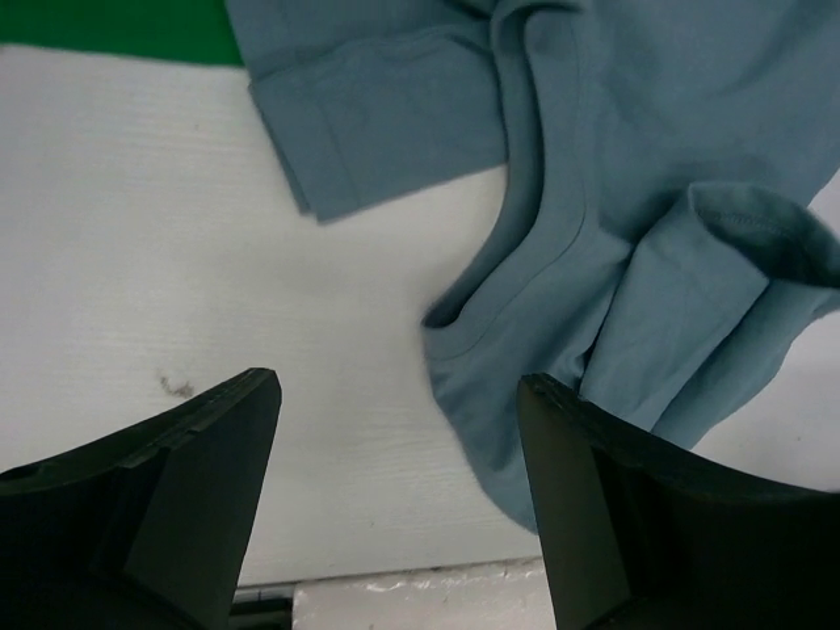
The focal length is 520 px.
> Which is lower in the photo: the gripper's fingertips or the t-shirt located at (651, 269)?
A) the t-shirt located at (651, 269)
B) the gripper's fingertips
B)
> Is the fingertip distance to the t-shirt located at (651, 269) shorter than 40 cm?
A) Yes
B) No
A)
